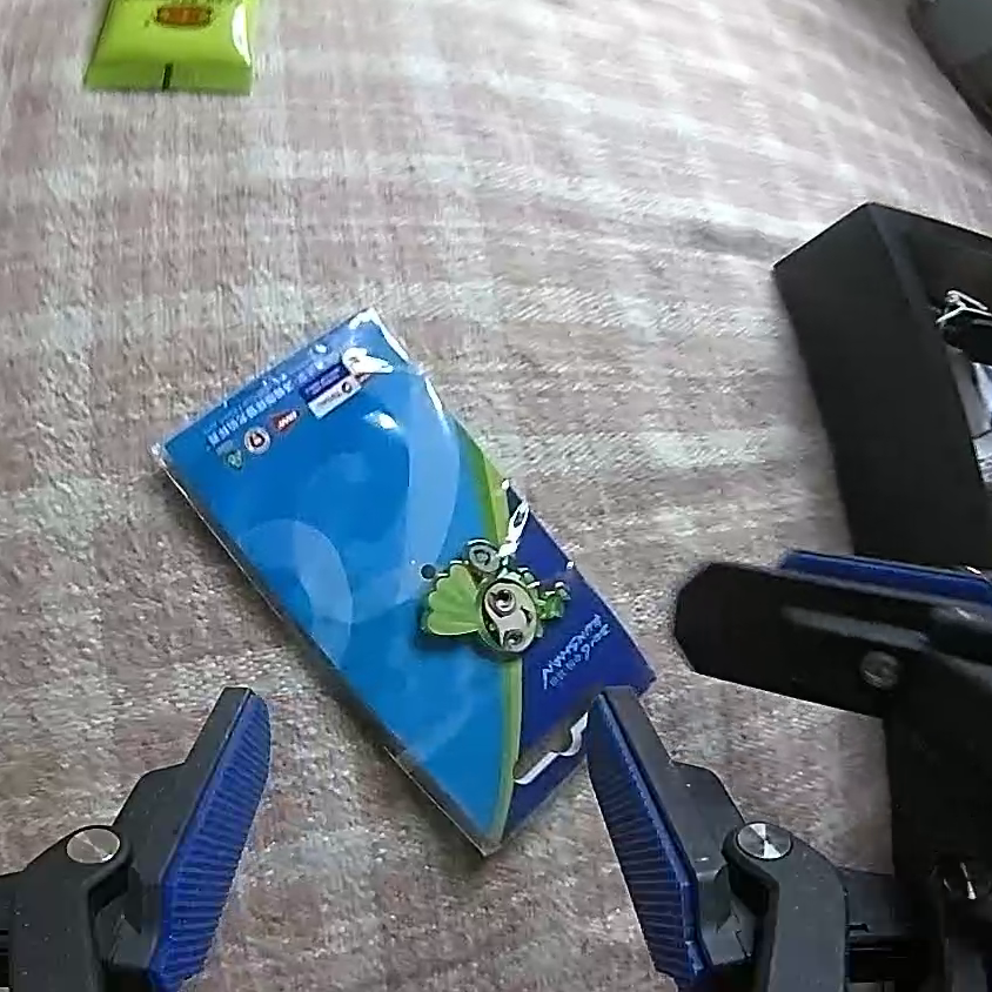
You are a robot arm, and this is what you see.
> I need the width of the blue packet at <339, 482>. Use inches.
about 1.8 inches
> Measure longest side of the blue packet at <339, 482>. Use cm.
about 9.4 centimeters
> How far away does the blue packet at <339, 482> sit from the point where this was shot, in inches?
about 5.0 inches
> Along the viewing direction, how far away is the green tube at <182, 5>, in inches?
about 5.1 inches
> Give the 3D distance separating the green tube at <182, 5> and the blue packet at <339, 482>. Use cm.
about 11.9 centimeters
